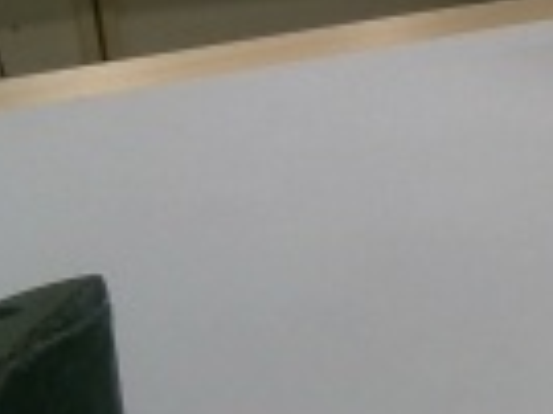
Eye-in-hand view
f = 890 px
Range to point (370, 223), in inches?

13

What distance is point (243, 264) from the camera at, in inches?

13

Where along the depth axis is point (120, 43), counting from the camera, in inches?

63

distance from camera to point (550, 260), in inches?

12

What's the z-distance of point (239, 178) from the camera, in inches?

15

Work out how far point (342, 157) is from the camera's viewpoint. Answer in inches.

15

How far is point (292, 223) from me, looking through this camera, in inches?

14

